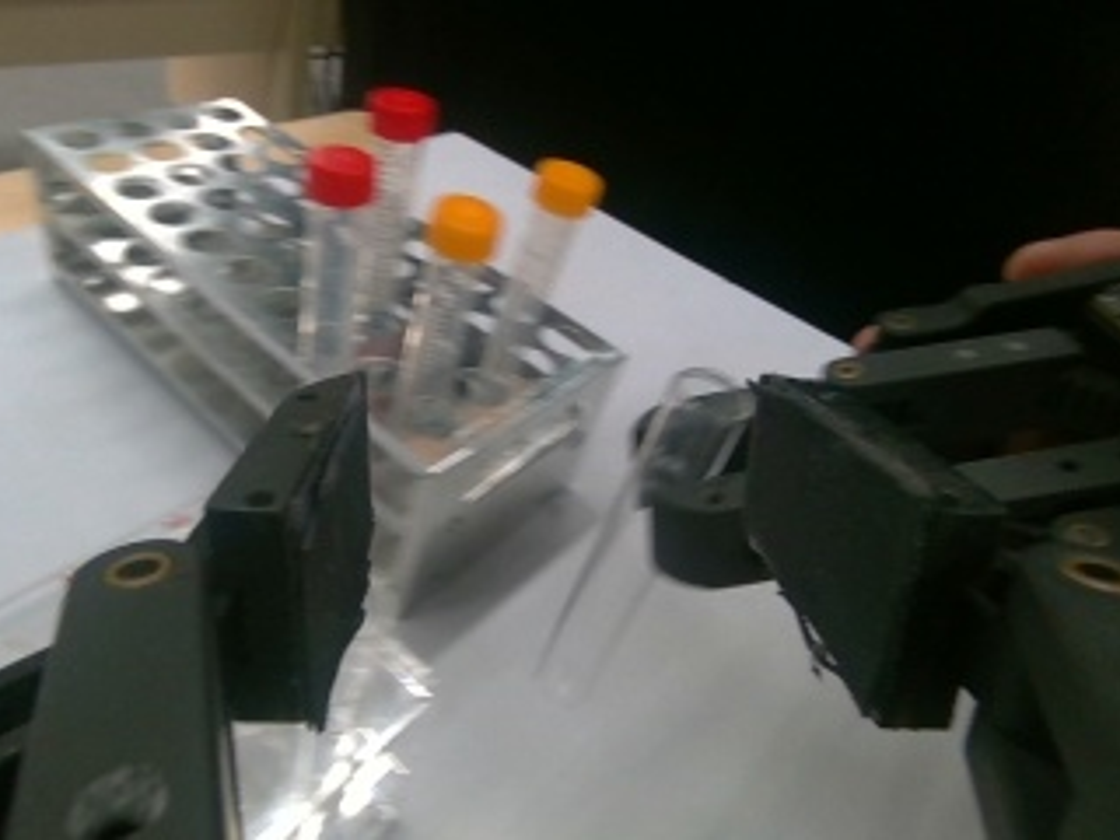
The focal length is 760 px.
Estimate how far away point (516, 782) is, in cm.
22.7
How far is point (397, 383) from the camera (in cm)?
23.8
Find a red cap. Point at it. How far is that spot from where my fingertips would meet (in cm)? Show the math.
Where the fingertips would meet: pixel (551, 433), depth ≈ 11.2 cm
Red cap: pixel (341, 166), depth ≈ 20.7 cm
Ahead = object depth − fingertip depth = 20.7 − 11.2 = 9.5 cm
Right of the fingertips ≈ -4.9 cm
Down from the fingertips ≈ -7.1 cm
Distance = √(ahead² + right² + down²) = √(9.5² + (-4.9)² + (-7.1)²) = 12.8 cm
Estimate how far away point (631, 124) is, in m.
1.125
